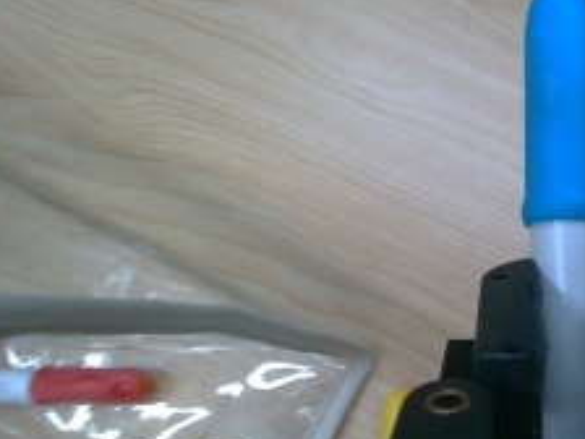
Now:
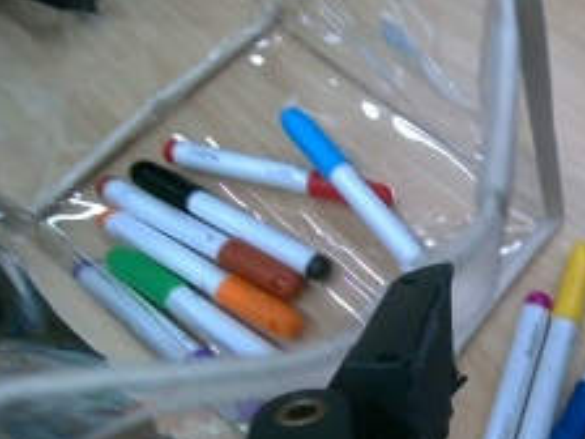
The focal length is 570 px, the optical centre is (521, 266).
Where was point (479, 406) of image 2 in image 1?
out of view
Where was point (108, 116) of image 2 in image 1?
out of view
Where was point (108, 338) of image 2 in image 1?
out of view
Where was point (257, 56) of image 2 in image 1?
out of view
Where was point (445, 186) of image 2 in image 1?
[222, 343]
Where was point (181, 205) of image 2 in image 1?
out of view
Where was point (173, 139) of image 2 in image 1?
out of view
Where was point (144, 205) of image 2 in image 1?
out of view
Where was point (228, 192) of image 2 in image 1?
out of view
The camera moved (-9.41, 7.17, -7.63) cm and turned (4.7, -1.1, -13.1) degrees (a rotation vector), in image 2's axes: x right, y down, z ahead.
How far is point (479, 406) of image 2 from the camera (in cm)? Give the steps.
Match in image 1: out of view, so can't triangulate
Depth by eye ~ 29.1 cm
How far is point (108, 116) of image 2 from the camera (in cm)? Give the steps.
Match in image 1: out of view, so can't triangulate
Depth by eye ~ 34.9 cm
